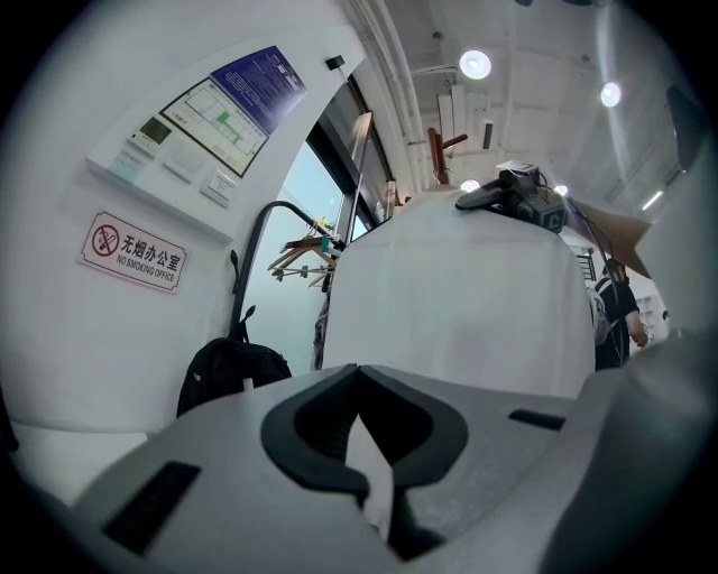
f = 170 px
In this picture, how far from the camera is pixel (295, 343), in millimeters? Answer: 1020 millimeters
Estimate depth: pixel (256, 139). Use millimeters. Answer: 391 millimeters
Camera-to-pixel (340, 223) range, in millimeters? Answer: 1579 millimeters
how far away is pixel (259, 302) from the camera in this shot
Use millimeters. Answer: 775 millimeters
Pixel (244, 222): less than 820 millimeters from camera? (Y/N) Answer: Y
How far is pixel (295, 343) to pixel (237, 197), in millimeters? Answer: 899 millimeters
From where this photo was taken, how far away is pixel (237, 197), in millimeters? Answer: 381 millimeters
